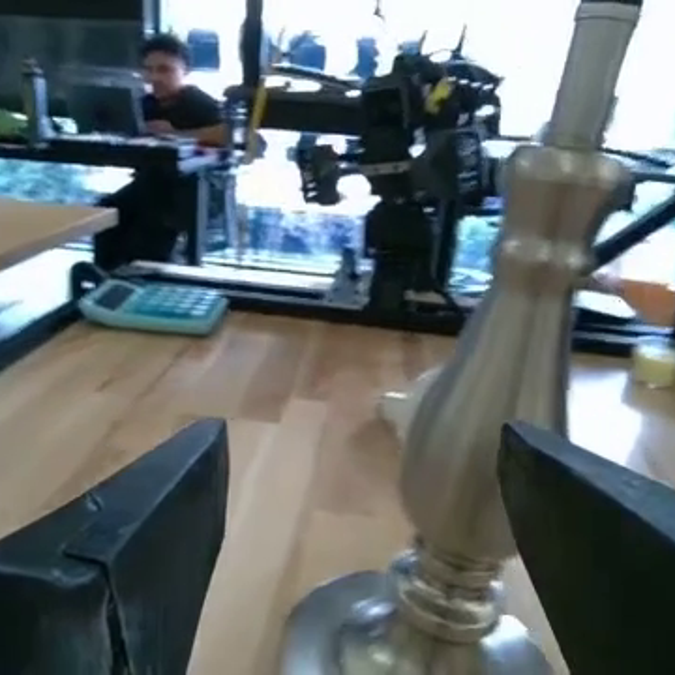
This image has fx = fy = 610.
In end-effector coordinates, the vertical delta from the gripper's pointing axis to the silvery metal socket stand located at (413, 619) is 12.9 cm down.
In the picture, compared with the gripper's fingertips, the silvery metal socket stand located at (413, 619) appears lower.
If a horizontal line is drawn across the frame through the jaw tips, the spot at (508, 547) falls below it.
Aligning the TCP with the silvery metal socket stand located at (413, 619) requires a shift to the right.
